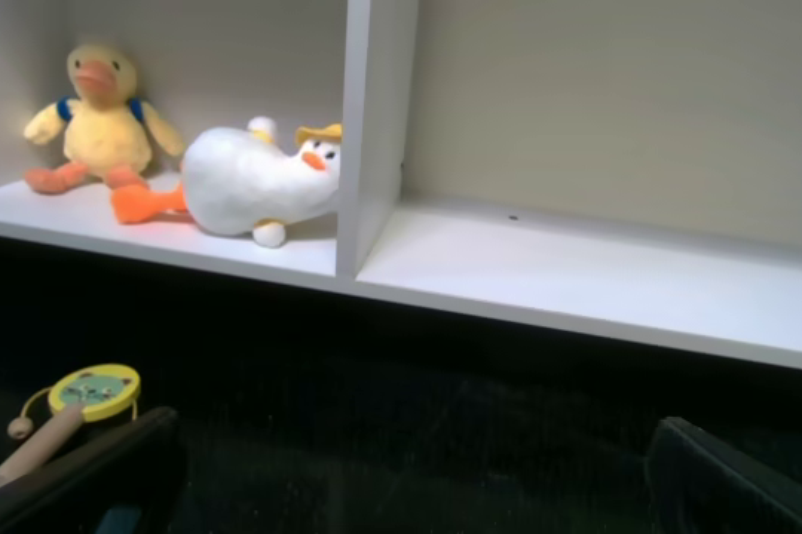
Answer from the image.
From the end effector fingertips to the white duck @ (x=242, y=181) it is 27.4 cm.
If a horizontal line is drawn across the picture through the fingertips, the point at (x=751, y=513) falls below it.
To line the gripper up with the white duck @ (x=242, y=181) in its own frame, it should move 12.3 cm to the left and 2.8 cm down.
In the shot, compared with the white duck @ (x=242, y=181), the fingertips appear lower.
